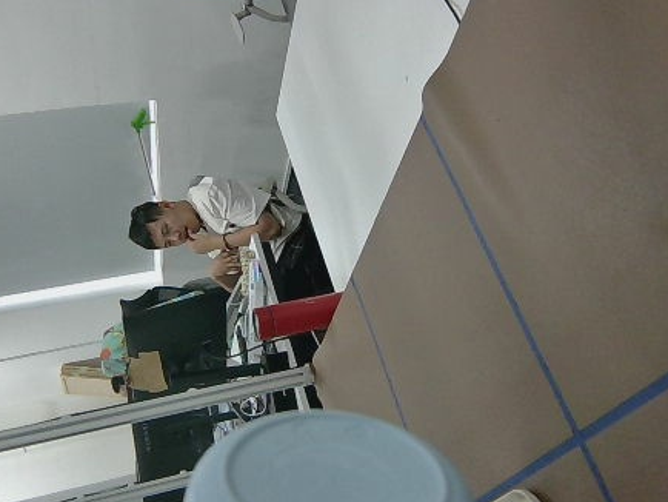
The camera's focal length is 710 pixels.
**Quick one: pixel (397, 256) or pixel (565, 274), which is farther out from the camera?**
pixel (397, 256)

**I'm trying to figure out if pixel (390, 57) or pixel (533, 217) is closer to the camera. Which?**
pixel (533, 217)

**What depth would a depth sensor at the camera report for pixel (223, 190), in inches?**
104.8

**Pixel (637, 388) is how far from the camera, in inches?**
23.2

